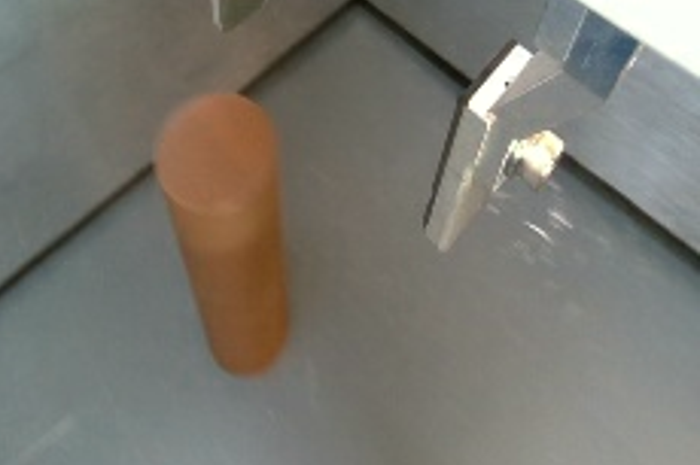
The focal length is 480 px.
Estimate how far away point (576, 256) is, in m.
0.254
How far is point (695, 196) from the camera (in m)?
0.243
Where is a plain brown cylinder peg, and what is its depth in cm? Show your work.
Position in the image: (217, 156)
Edges: (178, 237), (279, 231)
Span in pixels = √((279 − 178)² + (237 − 231)²) = 101 px
Real span ≈ 3.6 cm
Distance = focal length × real span ÷ span in pixels = 480 × 3.6 ÷ 101 = 17.1 cm
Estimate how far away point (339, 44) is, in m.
0.340
